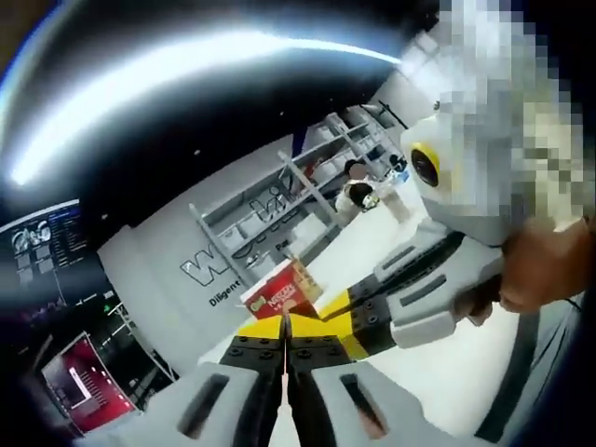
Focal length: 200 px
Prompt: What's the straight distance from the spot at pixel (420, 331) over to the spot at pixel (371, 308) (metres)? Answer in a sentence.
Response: Taking depth into account, the spot at pixel (420, 331) and the spot at pixel (371, 308) are 0.03 metres apart.

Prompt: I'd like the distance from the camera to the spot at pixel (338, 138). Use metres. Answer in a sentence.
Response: The spot at pixel (338, 138) has a depth from the camera of 3.31 metres.

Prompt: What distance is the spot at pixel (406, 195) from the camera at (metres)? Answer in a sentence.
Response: The spot at pixel (406, 195) lies at roughly 0.90 metres from the camera.

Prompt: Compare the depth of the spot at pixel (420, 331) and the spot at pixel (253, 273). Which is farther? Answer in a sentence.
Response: Of the pair the spot at pixel (420, 331) and the spot at pixel (253, 273), the one farther out is the spot at pixel (253, 273).

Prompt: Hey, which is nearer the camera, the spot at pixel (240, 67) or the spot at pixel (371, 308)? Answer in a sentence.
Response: Looking at the spot at pixel (240, 67) and the spot at pixel (371, 308), what sits nearer the lens is the spot at pixel (371, 308).

